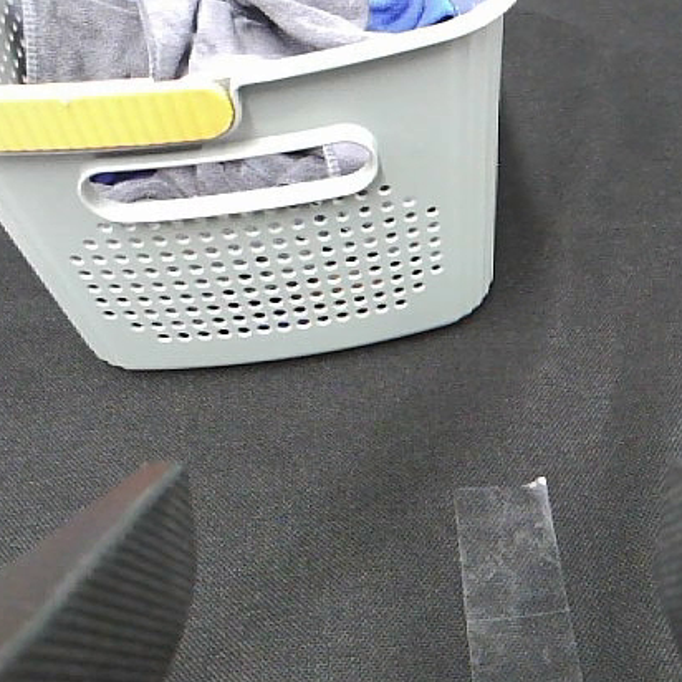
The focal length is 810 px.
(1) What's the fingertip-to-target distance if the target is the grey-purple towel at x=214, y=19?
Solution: 41.7 centimetres
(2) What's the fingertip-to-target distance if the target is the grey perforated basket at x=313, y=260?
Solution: 27.2 centimetres
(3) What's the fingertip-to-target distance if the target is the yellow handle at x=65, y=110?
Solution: 24.3 centimetres
